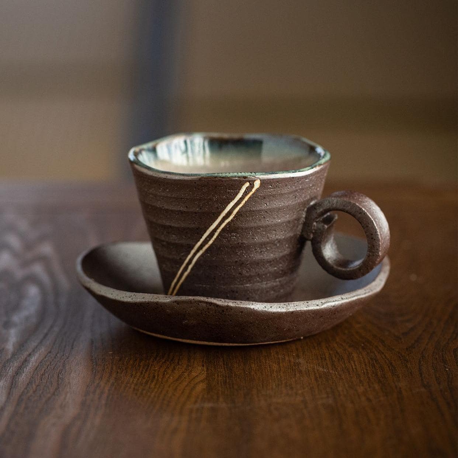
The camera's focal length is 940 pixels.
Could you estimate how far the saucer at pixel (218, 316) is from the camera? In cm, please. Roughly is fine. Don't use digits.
Forty centimetres
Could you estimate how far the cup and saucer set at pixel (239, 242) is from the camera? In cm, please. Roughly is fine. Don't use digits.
Forty-two centimetres
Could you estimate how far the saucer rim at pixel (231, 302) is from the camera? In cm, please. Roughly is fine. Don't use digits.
Forty centimetres
